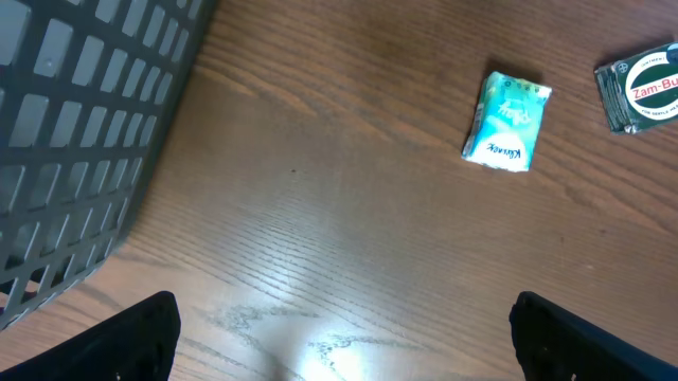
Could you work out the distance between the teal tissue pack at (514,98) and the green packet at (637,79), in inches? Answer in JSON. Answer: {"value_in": 4.2}
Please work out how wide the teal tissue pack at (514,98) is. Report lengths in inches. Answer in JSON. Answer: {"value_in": 2.1}
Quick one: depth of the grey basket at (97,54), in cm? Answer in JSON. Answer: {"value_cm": 18.2}
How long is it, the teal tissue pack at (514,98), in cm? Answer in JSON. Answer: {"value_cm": 7.5}
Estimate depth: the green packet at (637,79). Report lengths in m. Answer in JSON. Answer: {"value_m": 0.285}
